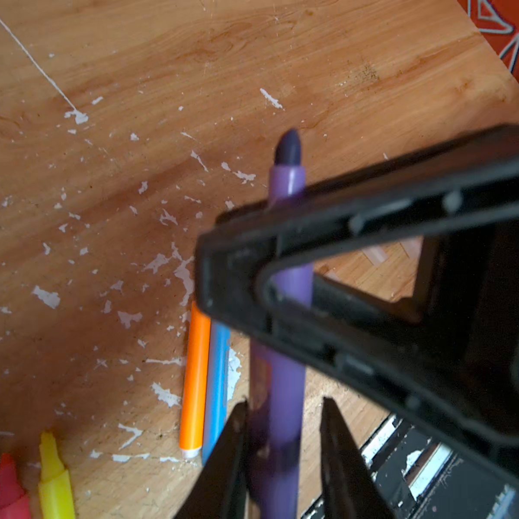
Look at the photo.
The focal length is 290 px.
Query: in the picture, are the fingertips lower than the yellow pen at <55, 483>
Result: No
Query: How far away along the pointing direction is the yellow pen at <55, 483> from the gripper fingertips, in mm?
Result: 38 mm
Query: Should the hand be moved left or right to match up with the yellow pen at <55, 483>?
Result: Left
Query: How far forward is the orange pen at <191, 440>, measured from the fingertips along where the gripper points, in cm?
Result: 6.2 cm
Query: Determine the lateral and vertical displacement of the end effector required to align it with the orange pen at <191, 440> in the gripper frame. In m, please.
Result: 0.059 m left and 0.110 m down
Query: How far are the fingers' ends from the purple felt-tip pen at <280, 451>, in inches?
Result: 0.8 in
